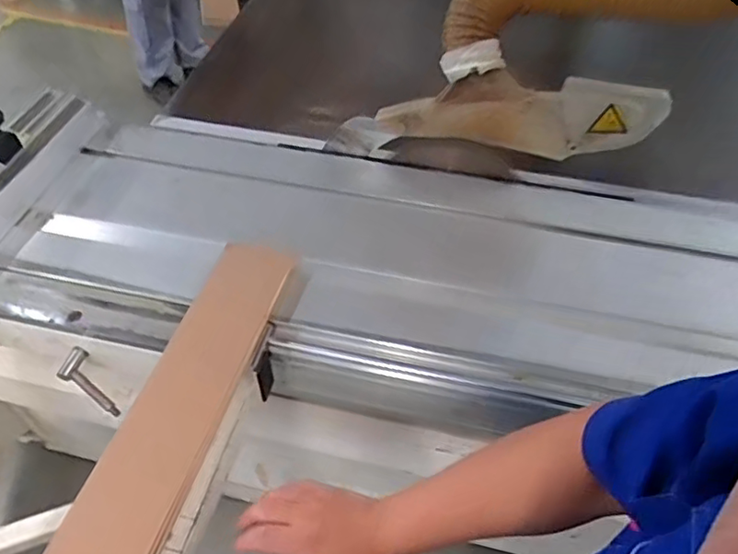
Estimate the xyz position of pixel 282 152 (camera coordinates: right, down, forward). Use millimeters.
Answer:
(-155, -225, 1086)

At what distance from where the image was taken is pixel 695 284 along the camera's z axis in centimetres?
89.3

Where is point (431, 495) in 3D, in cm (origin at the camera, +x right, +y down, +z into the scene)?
(5.8, 20.5, 56.4)

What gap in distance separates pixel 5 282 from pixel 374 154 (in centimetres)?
61.6

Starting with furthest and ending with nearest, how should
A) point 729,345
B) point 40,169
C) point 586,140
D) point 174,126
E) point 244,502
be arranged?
point 244,502 → point 174,126 → point 40,169 → point 586,140 → point 729,345

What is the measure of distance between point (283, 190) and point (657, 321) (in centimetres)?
62.1

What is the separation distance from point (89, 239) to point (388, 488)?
2.139 ft

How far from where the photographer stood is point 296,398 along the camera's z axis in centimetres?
103.3

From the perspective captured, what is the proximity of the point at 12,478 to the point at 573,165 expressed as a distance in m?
1.505

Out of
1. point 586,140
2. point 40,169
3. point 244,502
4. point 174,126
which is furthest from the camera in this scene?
point 244,502

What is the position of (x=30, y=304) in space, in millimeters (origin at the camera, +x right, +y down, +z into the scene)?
(-485, 39, 864)

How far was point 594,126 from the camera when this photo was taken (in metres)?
0.885

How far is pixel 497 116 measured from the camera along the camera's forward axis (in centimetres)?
92.6

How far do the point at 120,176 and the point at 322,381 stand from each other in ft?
1.718

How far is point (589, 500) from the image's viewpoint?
496 millimetres

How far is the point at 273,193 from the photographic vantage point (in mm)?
1046

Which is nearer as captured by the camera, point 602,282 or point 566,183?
point 602,282

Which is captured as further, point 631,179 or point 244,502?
point 244,502

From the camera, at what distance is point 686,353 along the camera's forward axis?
2.660 feet

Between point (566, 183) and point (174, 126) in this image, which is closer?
point (566, 183)

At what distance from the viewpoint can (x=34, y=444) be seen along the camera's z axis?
1.599 metres

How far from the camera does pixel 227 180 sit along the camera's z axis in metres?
1.051

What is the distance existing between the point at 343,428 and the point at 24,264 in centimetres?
56.3
